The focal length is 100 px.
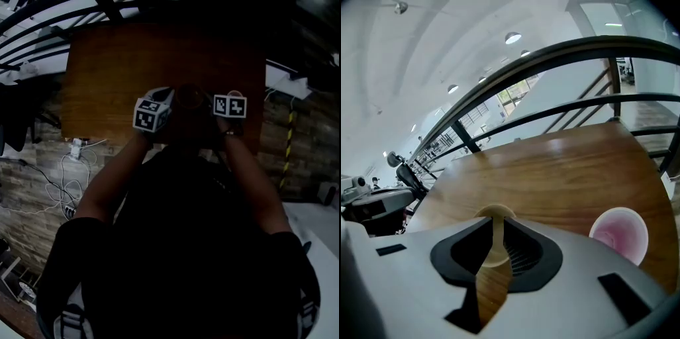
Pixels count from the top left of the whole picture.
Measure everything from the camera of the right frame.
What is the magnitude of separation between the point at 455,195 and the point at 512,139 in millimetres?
2042

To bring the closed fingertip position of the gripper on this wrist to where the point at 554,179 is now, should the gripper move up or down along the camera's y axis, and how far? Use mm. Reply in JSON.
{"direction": "up", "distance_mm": 27}

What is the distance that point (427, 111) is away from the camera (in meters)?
3.74

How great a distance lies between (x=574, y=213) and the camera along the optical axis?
174 mm

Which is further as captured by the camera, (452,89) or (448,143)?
(448,143)

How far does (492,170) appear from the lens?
1.278ft

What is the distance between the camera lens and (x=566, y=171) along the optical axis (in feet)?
0.80

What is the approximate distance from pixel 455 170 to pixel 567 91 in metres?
1.91

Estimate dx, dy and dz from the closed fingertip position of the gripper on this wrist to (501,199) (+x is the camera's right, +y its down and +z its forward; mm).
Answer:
(-3, 32, 169)

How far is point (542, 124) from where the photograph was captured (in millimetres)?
1808

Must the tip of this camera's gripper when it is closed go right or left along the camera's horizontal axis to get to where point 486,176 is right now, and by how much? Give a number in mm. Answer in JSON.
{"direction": "left", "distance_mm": 72}

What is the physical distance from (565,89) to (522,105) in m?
0.79

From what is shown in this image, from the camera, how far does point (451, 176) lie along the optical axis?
1.721 ft

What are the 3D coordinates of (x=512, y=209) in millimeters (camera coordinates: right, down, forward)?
(5, 99, 239)

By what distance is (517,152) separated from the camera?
15.49 inches

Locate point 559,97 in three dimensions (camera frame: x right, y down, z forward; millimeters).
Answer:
(830, -1153, 1372)

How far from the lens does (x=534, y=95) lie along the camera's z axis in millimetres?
1480

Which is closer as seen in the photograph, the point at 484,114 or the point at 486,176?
the point at 486,176

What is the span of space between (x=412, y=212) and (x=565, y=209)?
1447 millimetres

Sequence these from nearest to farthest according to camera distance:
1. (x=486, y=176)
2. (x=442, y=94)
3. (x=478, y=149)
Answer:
(x=486, y=176) → (x=478, y=149) → (x=442, y=94)

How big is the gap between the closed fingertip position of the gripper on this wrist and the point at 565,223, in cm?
15.1

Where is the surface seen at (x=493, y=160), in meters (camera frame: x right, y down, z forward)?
(-0.077, -0.040, 0.435)

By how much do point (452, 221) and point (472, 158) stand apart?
368 mm

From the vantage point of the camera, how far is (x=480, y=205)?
290mm

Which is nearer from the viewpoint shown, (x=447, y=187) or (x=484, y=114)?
(x=447, y=187)

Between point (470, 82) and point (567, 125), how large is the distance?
19.310 feet

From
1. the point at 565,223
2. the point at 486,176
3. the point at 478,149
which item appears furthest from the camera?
the point at 478,149
